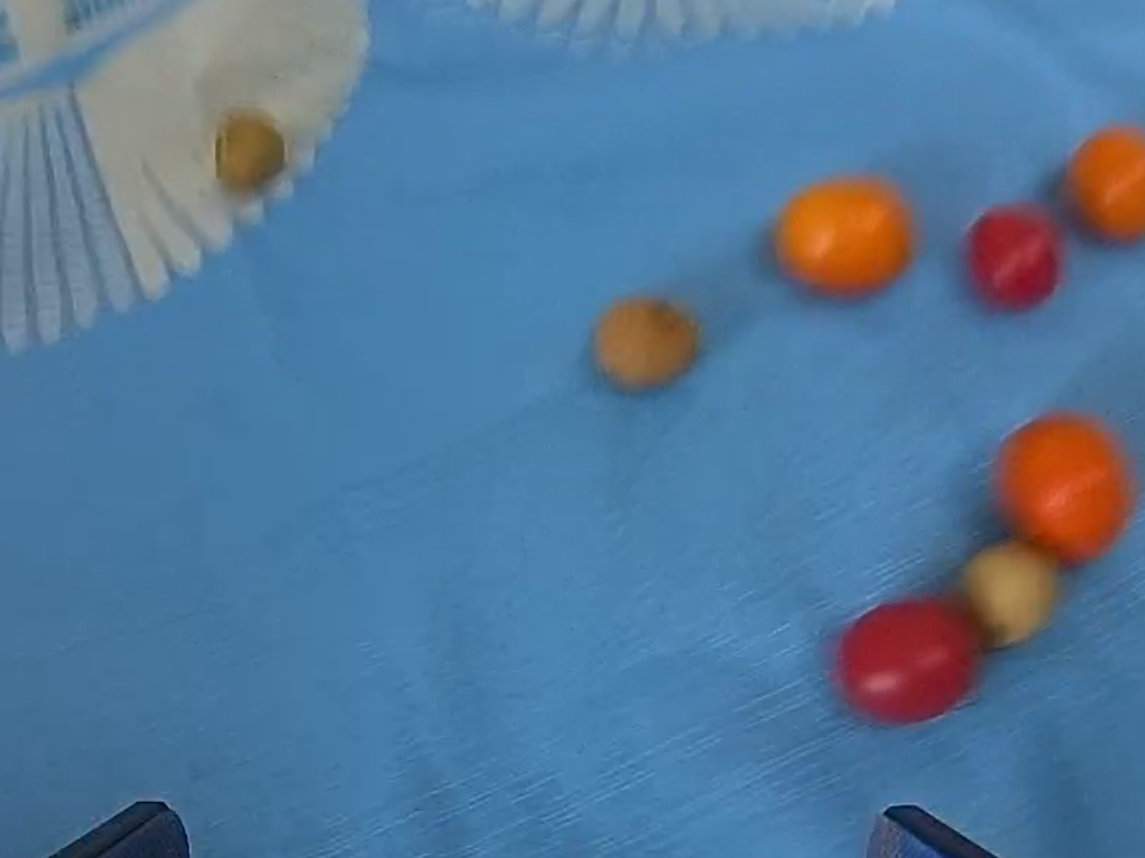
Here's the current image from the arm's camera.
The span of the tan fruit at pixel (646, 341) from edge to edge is 3 centimetres.
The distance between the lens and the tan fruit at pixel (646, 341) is 27 centimetres.
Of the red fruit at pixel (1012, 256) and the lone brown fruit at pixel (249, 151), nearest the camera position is the red fruit.
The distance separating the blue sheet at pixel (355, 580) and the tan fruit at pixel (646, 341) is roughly 10 centimetres.
